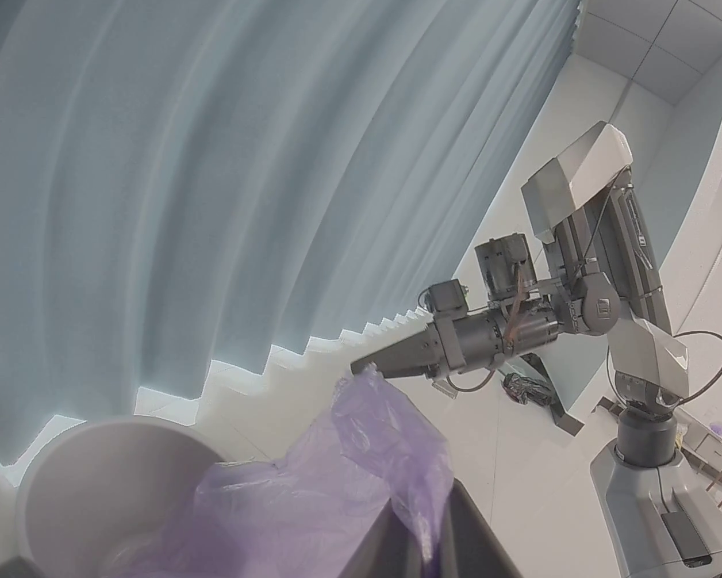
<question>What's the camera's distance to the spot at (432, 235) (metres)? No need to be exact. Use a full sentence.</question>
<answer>The spot at (432, 235) appears at a camera distance of 1.46m.</answer>
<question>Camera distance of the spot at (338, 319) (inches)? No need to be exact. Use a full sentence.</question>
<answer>From the lens, the spot at (338, 319) is about 44in away.</answer>
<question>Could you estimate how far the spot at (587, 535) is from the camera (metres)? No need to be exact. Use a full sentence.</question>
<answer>The spot at (587, 535) has a depth from the camera of 0.56m.</answer>
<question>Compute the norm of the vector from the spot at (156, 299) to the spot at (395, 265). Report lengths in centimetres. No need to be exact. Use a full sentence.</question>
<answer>The actual distance between the spot at (156, 299) and the spot at (395, 265) is close to 97cm.</answer>
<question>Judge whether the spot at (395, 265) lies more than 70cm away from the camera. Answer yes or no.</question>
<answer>yes</answer>
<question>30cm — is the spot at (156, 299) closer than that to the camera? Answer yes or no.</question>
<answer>no</answer>
